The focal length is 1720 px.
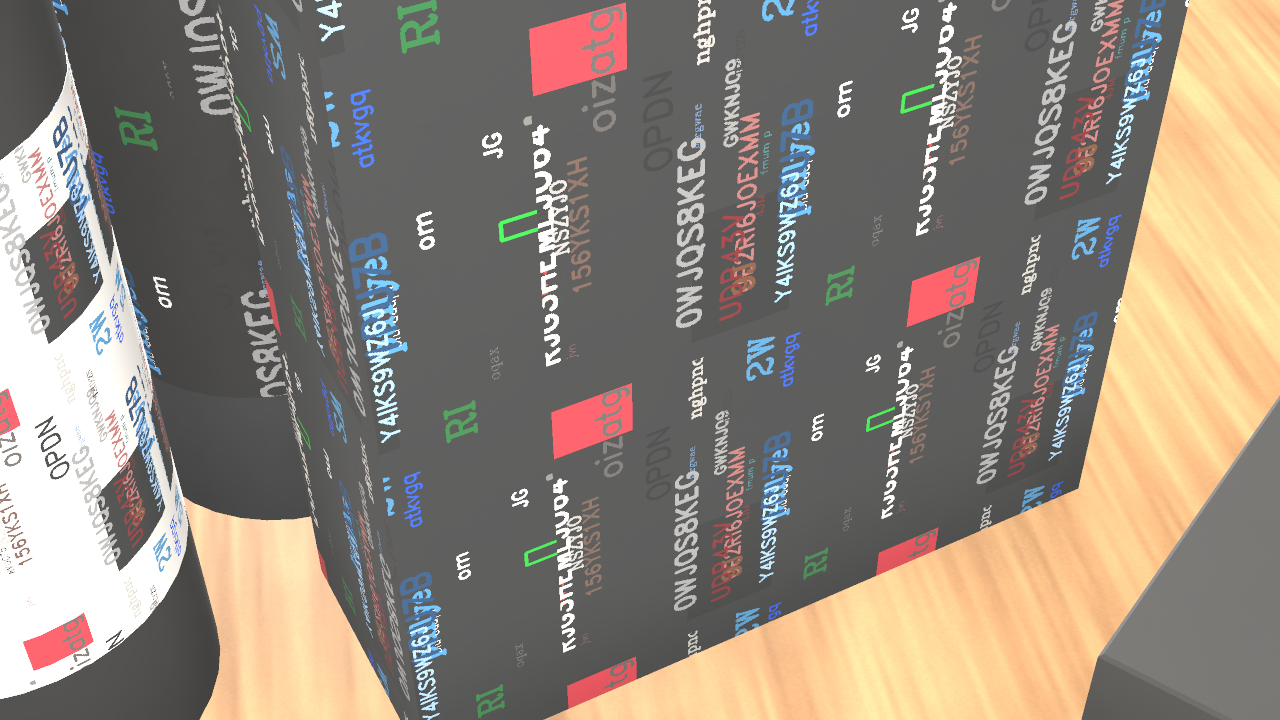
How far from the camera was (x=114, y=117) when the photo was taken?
13.47 inches

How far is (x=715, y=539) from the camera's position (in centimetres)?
36.0

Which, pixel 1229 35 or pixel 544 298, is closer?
pixel 544 298

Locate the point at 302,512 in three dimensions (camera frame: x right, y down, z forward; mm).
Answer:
(-81, 37, 414)

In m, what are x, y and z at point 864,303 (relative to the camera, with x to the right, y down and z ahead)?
(0.044, -0.011, 0.338)

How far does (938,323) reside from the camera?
1.158ft

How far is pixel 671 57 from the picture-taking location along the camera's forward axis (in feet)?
0.910

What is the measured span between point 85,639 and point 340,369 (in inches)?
3.02

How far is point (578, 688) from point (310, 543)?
81mm

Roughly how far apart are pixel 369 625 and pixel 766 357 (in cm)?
10.5

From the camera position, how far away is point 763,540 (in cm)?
36.8

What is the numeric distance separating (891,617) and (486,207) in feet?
0.532

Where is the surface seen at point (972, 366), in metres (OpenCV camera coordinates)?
(0.071, 0.001, 0.368)

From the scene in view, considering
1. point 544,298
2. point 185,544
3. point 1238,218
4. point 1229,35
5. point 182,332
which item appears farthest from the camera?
point 1229,35

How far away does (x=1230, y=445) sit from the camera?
431 millimetres

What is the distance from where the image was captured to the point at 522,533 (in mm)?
329

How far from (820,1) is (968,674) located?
0.164 m

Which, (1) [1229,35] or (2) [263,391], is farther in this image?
(1) [1229,35]

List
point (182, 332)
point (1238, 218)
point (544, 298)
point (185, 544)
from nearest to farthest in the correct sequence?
point (544, 298)
point (185, 544)
point (182, 332)
point (1238, 218)

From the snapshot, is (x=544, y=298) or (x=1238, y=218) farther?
(x=1238, y=218)

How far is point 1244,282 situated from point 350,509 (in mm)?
270

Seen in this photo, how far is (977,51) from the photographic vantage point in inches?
12.23

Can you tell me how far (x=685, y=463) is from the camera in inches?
13.39
